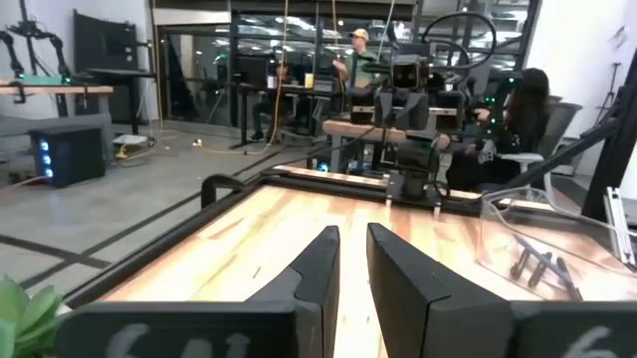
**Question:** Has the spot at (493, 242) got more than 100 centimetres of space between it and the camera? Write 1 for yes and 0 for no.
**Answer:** 0

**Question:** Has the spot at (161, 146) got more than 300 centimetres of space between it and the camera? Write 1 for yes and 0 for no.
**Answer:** 1

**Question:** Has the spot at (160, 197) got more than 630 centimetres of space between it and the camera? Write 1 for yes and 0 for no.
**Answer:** 0

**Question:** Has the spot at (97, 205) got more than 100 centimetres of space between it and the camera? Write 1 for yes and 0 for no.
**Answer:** 1

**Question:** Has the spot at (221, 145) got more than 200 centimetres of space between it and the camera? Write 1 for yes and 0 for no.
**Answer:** 1

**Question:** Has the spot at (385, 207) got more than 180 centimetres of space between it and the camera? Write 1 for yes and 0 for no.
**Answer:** 0

